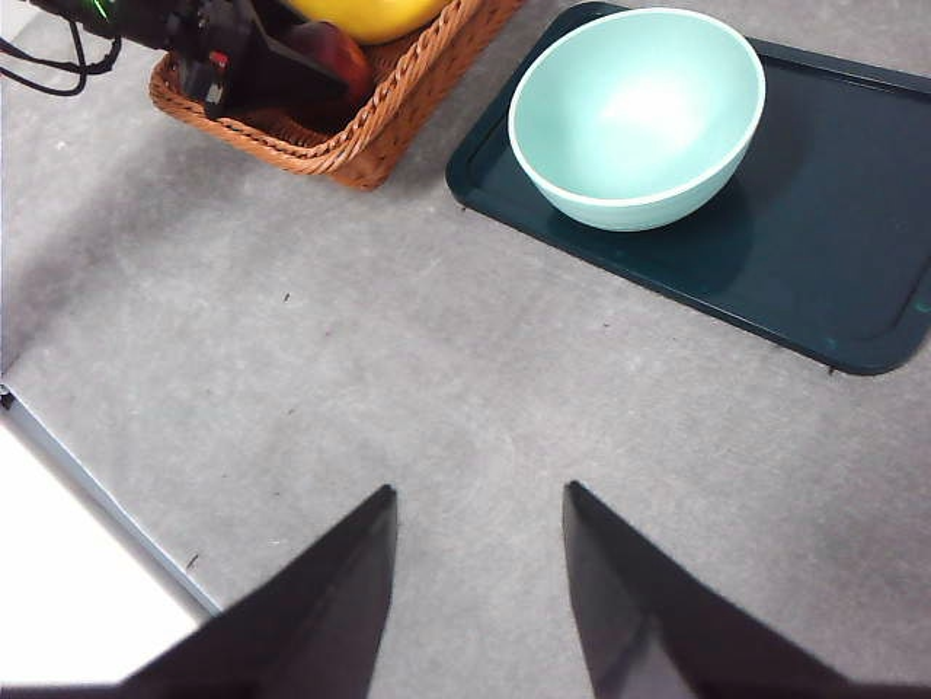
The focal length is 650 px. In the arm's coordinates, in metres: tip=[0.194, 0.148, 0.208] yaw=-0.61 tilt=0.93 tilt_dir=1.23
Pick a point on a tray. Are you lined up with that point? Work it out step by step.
Tray: at (809, 251)
Going straight down, the gripper lands at: (621, 625)
Offset right in the image ≈ 0.106 m
Offset up in the image ≈ 0.164 m
Image right, in the arm's axes = (cos(yaw), sin(yaw)) = (cos(-0.61), sin(-0.61)) = (0.820, -0.573)
Image up, in the arm's axes = (-sin(yaw), cos(yaw)) = (0.573, 0.820)
Move = offset right * image right + offset up * image up = 0.106 * (0.820, -0.573) + 0.164 * (0.573, 0.820) = (0.181, 0.074) m
New position = tip + move = (0.194, 0.148) + (0.181, 0.074) = (0.375, 0.222) m
Distance to move = sqrt(0.181^2 + 0.074^2) = 0.196 m
Lined up (within 0.02 m)? 0.196 >= 0.02, so no
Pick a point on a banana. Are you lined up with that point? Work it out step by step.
Banana: at (373, 25)
Going straight down, the gripper lands at: (621, 625)
Offset right in the image ≈ -0.119 m
Offset up in the image ≈ 0.360 m
Image right, in the arm's axes = (cos(yaw), sin(yaw)) = (cos(-0.61), sin(-0.61)) = (0.820, -0.573)
Image up, in the arm's axes = (-sin(yaw), cos(yaw)) = (0.573, 0.820)
Move = offset right * image right + offset up * image up = -0.119 * (0.820, -0.573) + 0.360 * (0.573, 0.820) = (0.109, 0.363) m
New position = tip + move = (0.194, 0.148) + (0.109, 0.363) = (0.303, 0.511) m
Distance to move = sqrt(0.109^2 + 0.363^2) = 0.379 m
Lined up (within 0.02 m)? 0.379 >= 0.02, so no
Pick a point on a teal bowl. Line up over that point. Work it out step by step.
Teal bowl: at (634, 115)
Going straight down, the gripper lands at: (621, 625)
Offset right in the image ≈ 0.035 m
Offset up in the image ≈ 0.260 m
Image right, in the arm's axes = (cos(yaw), sin(yaw)) = (cos(-0.61), sin(-0.61)) = (0.820, -0.573)
Image up, in the arm's axes = (-sin(yaw), cos(yaw)) = (0.573, 0.820)
Move = offset right * image right + offset up * image up = 0.035 * (0.820, -0.573) + 0.260 * (0.573, 0.820) = (0.178, 0.193) m
New position = tip + move = (0.194, 0.148) + (0.178, 0.193) = (0.372, 0.341) m
Distance to move = sqrt(0.178^2 + 0.193^2) = 0.263 m
Lined up before moving (within 0.02 m)? 0.263 >= 0.02, so no
